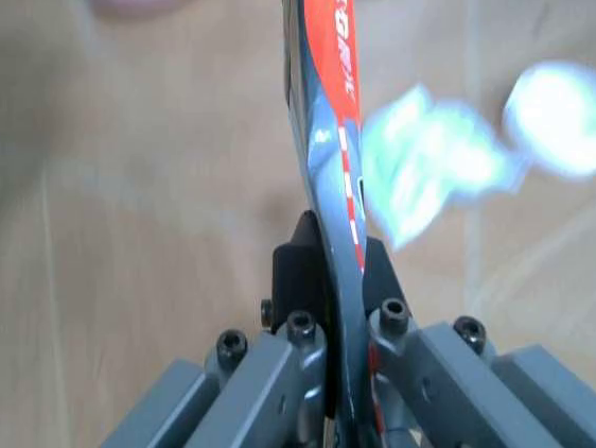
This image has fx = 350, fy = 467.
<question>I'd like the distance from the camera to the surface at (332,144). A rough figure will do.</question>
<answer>Approximately 10cm</answer>
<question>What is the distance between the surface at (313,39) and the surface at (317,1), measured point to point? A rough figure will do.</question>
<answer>Approximately 1cm</answer>
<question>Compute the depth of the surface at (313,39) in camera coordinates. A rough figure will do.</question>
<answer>Approximately 10cm</answer>
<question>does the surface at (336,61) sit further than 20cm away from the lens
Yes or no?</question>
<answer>No</answer>
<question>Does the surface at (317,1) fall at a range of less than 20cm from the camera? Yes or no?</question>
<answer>Yes</answer>
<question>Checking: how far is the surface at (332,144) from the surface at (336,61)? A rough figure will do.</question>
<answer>Approximately 2cm</answer>
